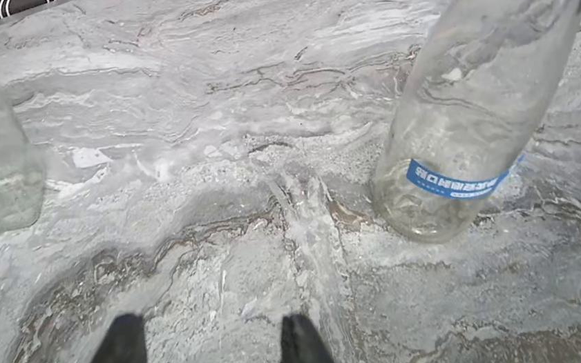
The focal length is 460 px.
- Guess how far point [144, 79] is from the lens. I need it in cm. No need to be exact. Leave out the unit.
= 45
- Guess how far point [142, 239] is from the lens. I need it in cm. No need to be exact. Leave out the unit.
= 37
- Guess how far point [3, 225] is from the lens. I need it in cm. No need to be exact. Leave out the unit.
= 35
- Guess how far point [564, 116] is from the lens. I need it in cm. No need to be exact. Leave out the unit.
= 47
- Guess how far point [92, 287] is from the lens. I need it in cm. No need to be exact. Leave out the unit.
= 34
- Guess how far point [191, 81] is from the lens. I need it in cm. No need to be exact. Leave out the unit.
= 45
